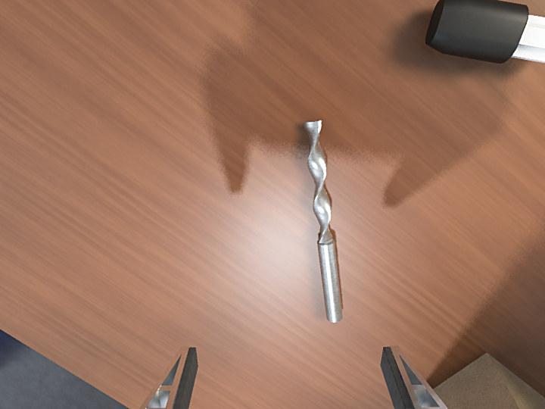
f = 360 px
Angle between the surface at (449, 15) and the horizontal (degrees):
15
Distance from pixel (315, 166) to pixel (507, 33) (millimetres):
72
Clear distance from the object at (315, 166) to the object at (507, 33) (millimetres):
42
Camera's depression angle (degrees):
67
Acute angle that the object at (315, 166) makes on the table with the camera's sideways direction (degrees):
81
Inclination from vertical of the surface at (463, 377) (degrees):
0
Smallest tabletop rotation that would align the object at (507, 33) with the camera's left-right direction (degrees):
9
